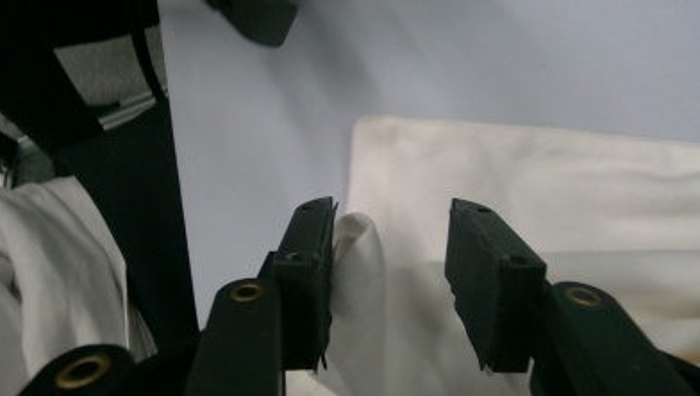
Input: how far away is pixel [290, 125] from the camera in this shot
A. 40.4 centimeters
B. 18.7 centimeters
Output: B
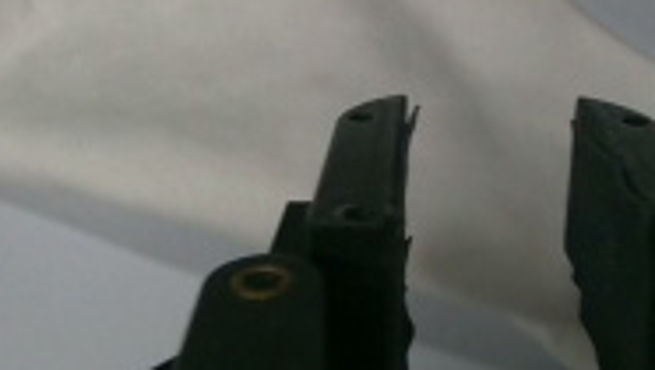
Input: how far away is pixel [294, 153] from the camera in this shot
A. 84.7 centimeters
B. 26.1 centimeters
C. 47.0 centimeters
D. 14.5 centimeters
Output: D
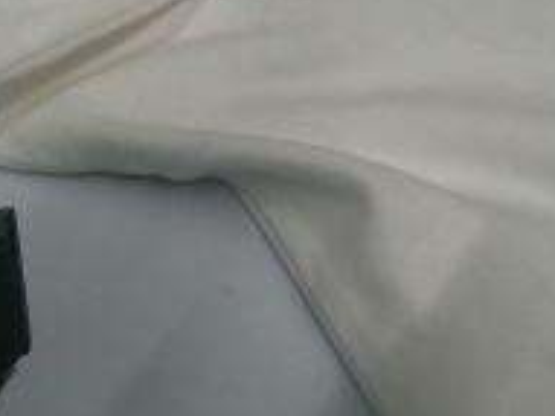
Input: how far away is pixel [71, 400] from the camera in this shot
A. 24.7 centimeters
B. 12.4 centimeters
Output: B
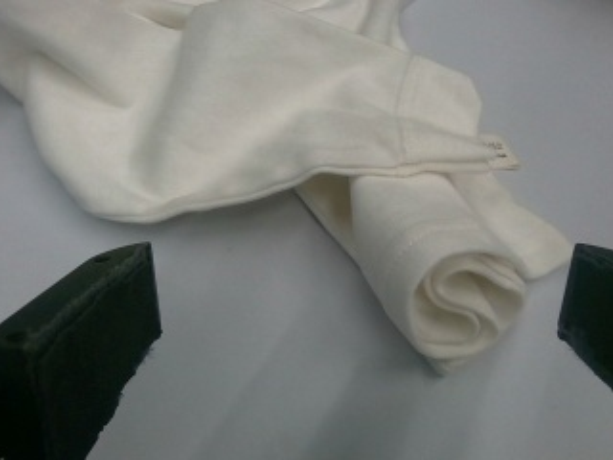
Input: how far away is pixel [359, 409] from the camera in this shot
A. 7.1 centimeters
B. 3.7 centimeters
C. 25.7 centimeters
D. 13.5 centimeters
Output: D
